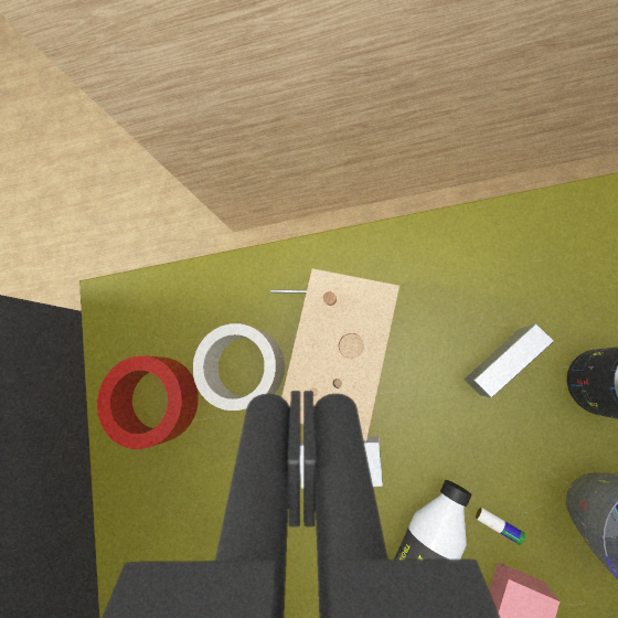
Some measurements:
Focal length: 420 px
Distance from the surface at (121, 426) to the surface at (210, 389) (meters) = 0.123 meters
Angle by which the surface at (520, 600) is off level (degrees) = 0 degrees
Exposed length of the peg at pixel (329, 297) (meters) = 0.011 meters
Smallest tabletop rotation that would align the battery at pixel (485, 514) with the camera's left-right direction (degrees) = 29 degrees
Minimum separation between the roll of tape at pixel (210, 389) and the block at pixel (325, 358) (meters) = 0.019 meters
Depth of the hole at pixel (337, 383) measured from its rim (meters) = 0.020 meters
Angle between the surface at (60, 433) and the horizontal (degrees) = 90 degrees
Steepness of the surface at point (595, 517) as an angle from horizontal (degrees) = 86 degrees
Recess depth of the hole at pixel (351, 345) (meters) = 0.012 meters
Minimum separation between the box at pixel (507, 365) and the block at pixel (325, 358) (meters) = 0.096 meters
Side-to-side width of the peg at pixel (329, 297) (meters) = 0.014 meters
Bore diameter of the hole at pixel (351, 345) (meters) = 0.028 meters
